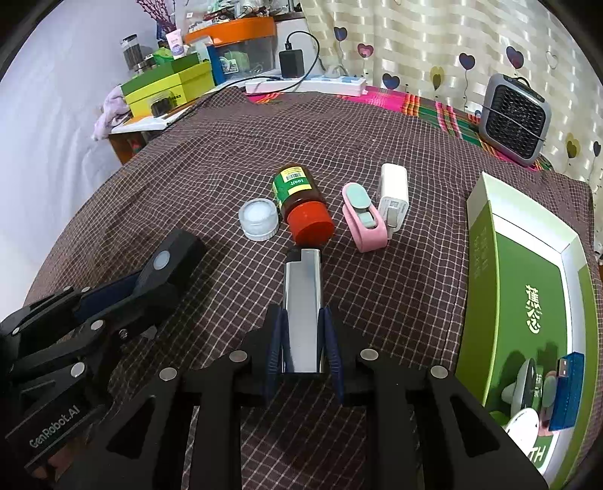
Since the yellow-green box @ (166,86) won't move, the power strip must go to the left in the image to meet it.
Left/right direction to push the white round cap @ (258,219) to the white charger: right.
the pink clip is the destination; in depth from the camera, the power strip goes closer
Since the brown bottle won't move, the white charger must go to the left in the image to meet it.
depth from camera, the power strip vs the white round cap @ (258,219): farther
Compared with the white round cap @ (258,219), the yellow-green box @ (166,86) is, in distance from the camera, farther.
Vertical direction in the photo, the white round cap @ (258,219) to the silver lighter: down.
